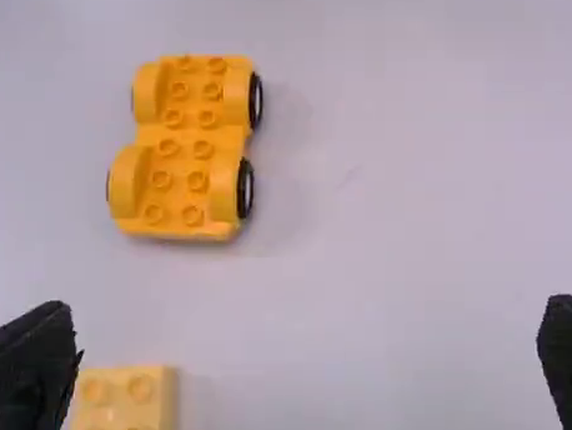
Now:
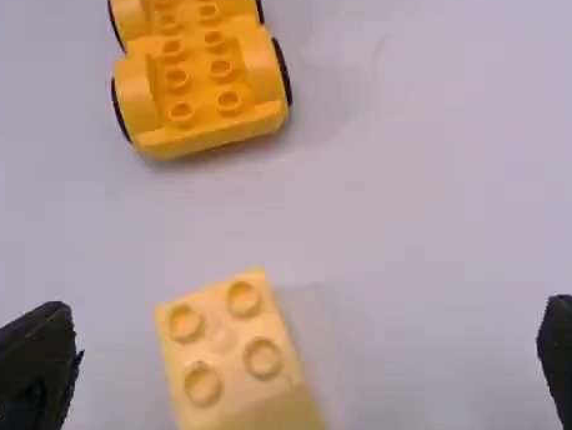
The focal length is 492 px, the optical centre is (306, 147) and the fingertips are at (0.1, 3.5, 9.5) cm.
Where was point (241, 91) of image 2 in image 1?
[201, 208]
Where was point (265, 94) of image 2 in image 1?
[218, 215]
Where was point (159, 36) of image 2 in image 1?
[164, 128]
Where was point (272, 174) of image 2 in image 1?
[217, 272]
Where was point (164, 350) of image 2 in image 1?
[77, 407]
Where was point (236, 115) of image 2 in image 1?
[193, 227]
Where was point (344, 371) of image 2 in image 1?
out of view
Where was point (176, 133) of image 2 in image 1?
[147, 227]
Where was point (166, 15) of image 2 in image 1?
[174, 110]
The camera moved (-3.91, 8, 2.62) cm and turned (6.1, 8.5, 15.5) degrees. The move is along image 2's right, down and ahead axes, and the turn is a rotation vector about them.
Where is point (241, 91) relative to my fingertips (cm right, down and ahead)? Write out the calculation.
Same point in image 1: (201, 208)
Lens distortion: small
Corrected for the turn = (201, 208) rotated by (-6.1, -8.5, -15.5) degrees = (148, 303)
Parallax in y = 303 − 91 = 212 px
Pixels from centre = 303 − 147 = 156 px
Depth = (focal length × move down − pixels from centre × move ahead) ÷ parallax = (492 × 8 − 156 × 2.62) ÷ 212 = (3936 − 408.72) ÷ 212 = 3527.28 ÷ 212 = 16.6 cm
Right of the camera = (x − centre x) × depth ÷ focal length = (241 − 306) × 16.6 ÷ 492 = -2.2 cm
Down from the camera = (y − centre y) × depth ÷ focal length = (91 − 147) × 16.6 ÷ 492 = -1.9 cm
Offset = (right, down, depth) − fingertips = (-2.2, -1.9, 16.6) − (0.1, 3.5, 9.5) = (-2.3, -5.4, 7.1) cm
Between the fingers? no
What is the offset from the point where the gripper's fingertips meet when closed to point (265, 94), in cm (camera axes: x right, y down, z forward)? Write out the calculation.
Same point in image 1: (218, 215)
Lens distortion: small
Corrected for the turn = (218, 215) rotated by (-6.1, -8.5, -15.5) degrees = (168, 305)
Parallax in y = 305 − 94 = 211 px
Pixels from centre = 305 − 147 = 158 px
Depth = (focal length × move down − pixels from centre × move ahead) ÷ parallax = (492 × 8 − 158 × 2.62) ÷ 211 = (3936 − 413.96) ÷ 211 = 3522.04 ÷ 211 = 16.7 cm
Right of the camera = (x − centre x) × depth ÷ focal length = (265 − 306) × 16.7 ÷ 492 = -1.4 cm
Down from the camera = (y − centre y) × depth ÷ focal length = (94 − 147) × 16.7 ÷ 492 = -1.8 cm
Offset = (right, down, depth) − fingertips = (-1.4, -1.8, 16.7) − (0.1, 3.5, 9.5) = (-1.5, -5.3, 7.2) cm
Between the fingers? no
